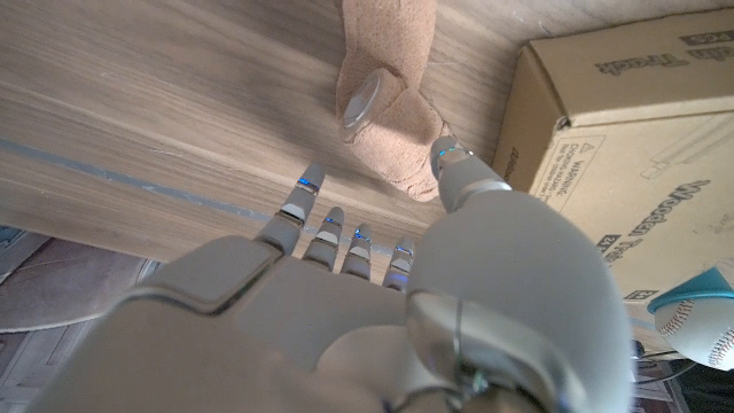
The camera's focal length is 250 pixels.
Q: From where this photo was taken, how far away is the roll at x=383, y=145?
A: 13.8 centimeters
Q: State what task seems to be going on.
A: The robotic hand seems to be reaching to grasp or handle the tan bandage-like wrap.
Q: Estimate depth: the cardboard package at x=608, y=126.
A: 10.6 centimeters
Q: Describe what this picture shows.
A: A grey robotic hand reaches over a wood-grain surface toward a tan, fabric-like bandage wrap, with a cardboard box and a baseball in a teal holder to the right.
